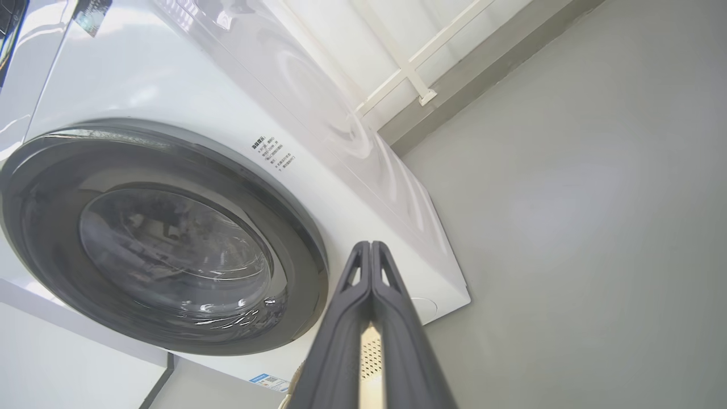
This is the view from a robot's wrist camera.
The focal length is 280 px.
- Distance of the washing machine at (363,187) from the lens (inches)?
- About 15.7 in.
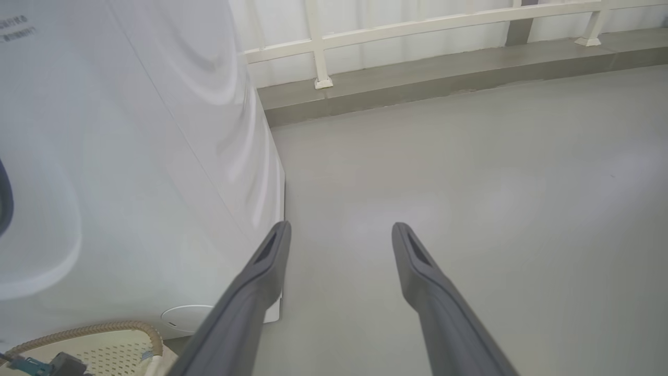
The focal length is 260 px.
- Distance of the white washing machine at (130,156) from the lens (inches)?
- About 7.3 in.
